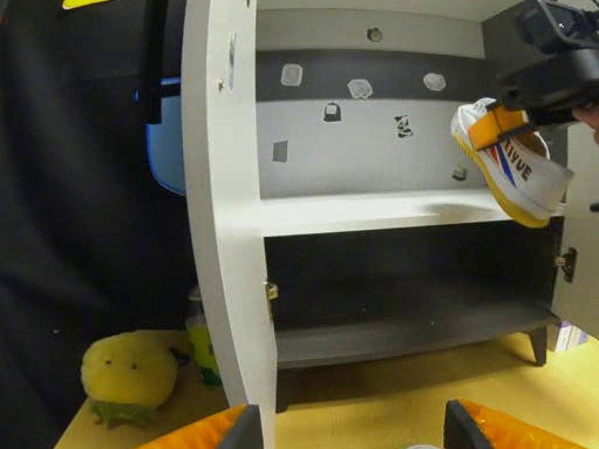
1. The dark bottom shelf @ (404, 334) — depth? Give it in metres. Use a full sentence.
The camera is separated from the dark bottom shelf @ (404, 334) by 0.485 m.
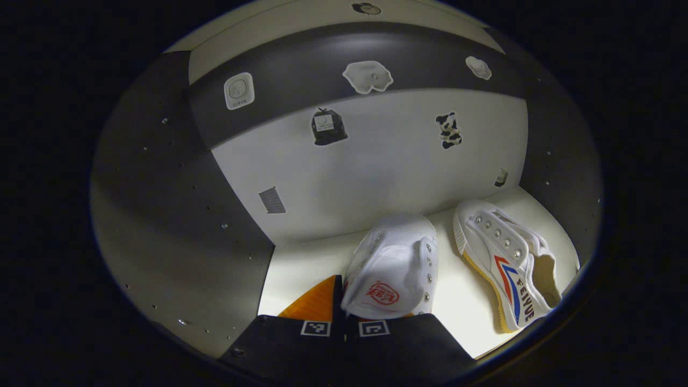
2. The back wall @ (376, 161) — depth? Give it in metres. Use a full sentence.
The camera is separated from the back wall @ (376, 161) by 0.189 m.
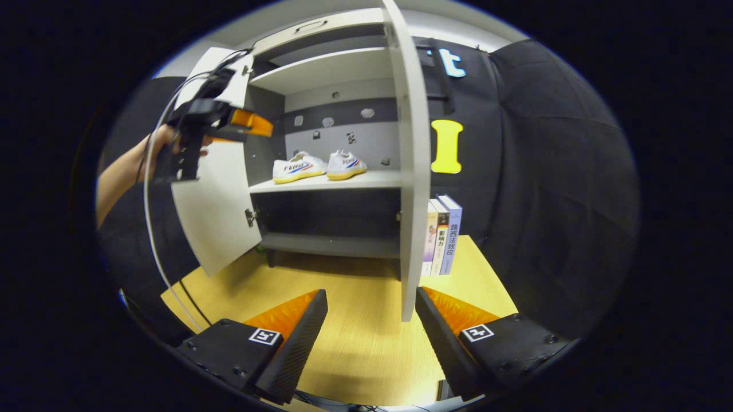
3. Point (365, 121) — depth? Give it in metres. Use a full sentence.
The camera is separated from point (365, 121) by 0.608 m.
